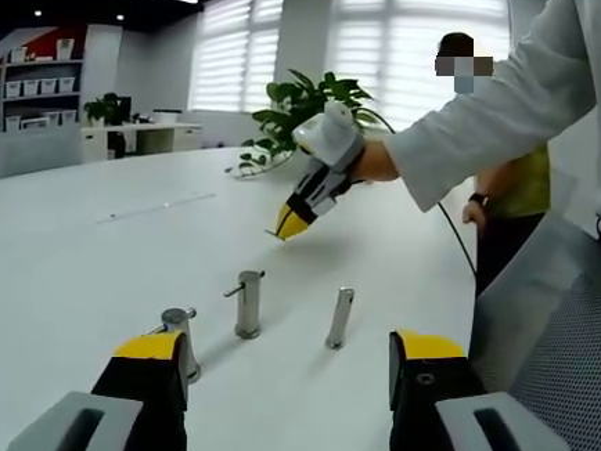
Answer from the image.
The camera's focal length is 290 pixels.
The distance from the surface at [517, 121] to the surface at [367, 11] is 104.9 in.
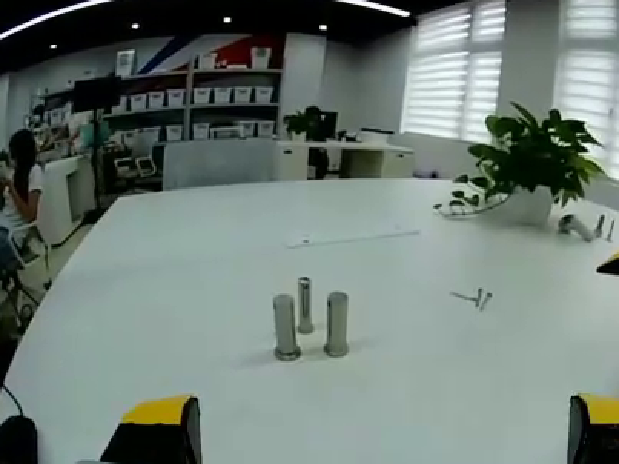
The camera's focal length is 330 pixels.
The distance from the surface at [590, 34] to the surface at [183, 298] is 120.5 in.
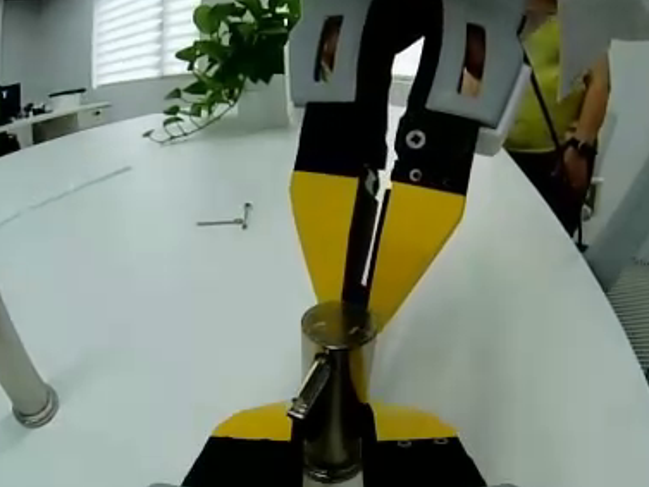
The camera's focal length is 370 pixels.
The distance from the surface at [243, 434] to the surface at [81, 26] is 186.1 in.
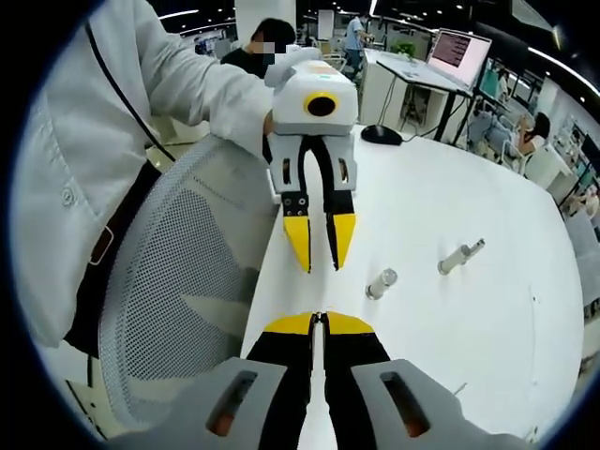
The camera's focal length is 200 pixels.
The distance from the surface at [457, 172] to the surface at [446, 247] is 9.9 in.
